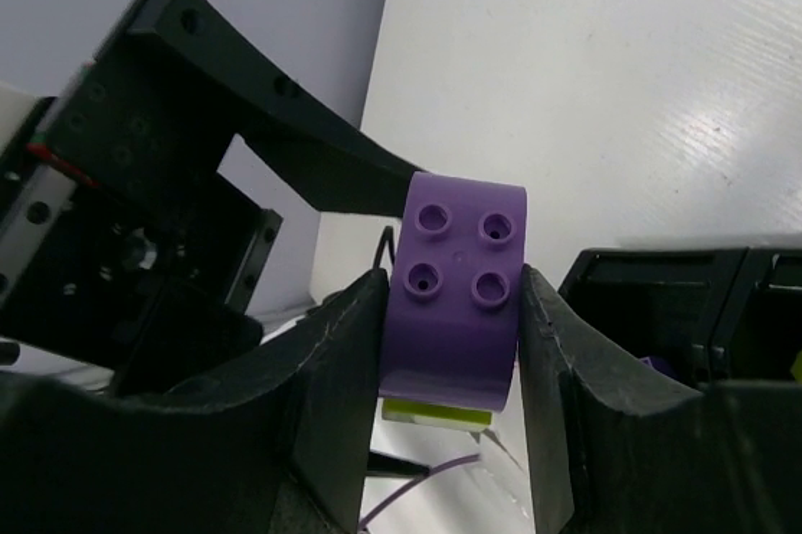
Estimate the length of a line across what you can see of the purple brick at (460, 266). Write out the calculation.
True size ≈ 5.7 cm
Opposite edges: (440, 403), (473, 181)
Size in the image = √((473 − 440)² + (403 − 181)²) = 224 px
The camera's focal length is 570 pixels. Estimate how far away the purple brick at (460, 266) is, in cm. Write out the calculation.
Depth = focal length × true size / size in the image = 570 × 5.7 / 224 = 14.5 cm
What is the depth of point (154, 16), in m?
0.16
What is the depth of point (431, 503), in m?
0.70
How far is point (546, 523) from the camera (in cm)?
8.5
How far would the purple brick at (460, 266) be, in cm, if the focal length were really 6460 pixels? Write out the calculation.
Depth = focal length × true size / size in the image = 6460 × 5.7 / 224 = 164.4 cm
